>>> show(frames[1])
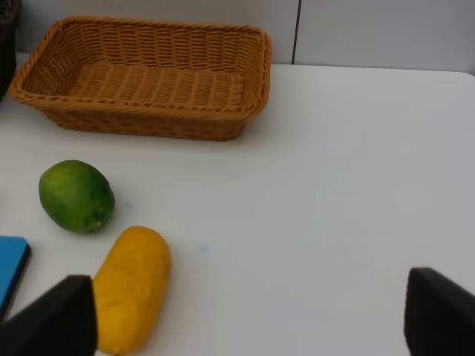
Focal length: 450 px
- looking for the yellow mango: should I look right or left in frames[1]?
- Left
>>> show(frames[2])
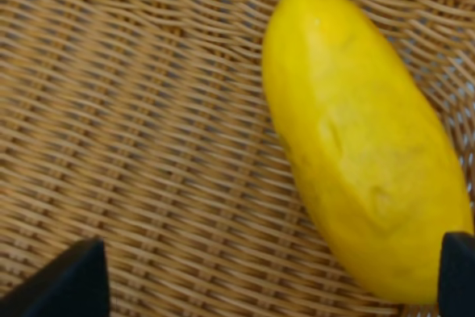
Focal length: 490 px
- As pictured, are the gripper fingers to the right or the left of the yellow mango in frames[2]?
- Left
